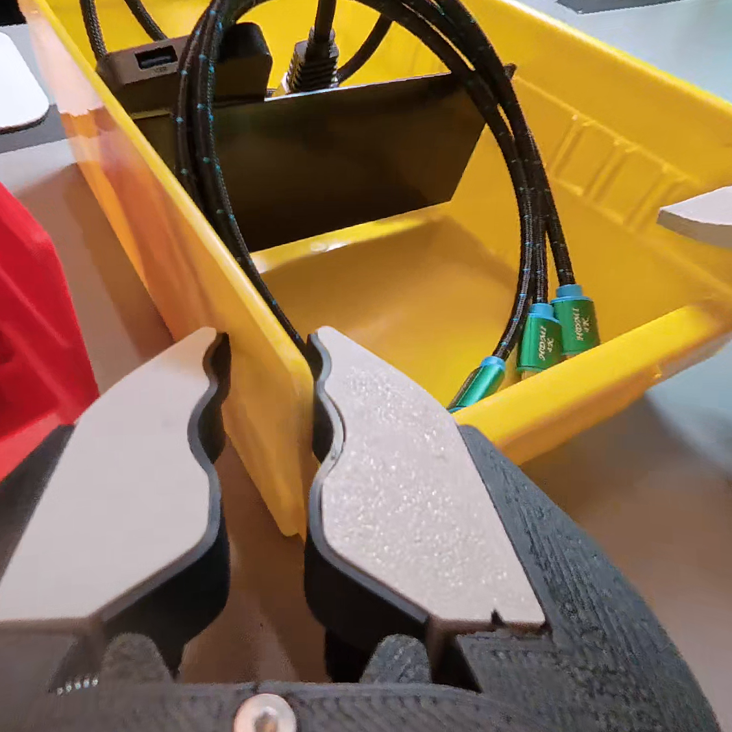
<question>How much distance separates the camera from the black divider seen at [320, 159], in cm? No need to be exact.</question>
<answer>Close to 23 cm.</answer>
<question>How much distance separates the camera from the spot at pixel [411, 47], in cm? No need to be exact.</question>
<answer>Close to 30 cm.</answer>
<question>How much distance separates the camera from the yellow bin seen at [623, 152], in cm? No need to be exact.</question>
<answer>Close to 25 cm.</answer>
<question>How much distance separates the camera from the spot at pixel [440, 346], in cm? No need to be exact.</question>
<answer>Close to 25 cm.</answer>
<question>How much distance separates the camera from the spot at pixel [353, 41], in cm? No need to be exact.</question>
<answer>Close to 32 cm.</answer>
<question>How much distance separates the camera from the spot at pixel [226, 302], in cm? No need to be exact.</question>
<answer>Close to 13 cm.</answer>
